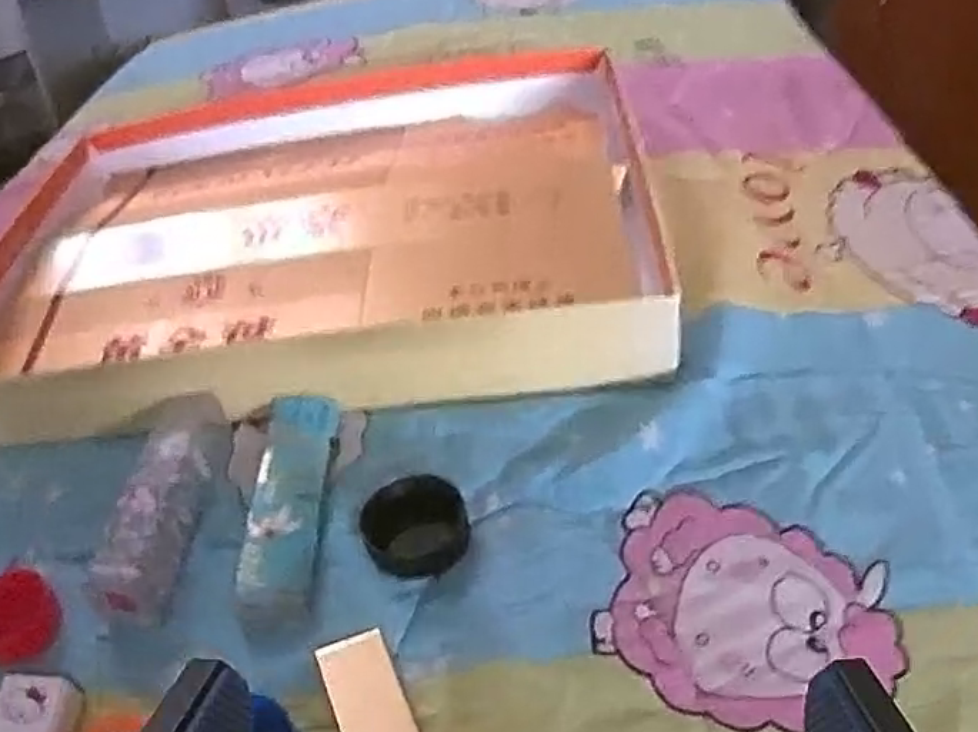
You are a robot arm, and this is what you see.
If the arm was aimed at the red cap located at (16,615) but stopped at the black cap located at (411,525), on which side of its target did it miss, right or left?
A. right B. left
A
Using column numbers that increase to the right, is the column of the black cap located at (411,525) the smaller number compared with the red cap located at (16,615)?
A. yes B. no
B
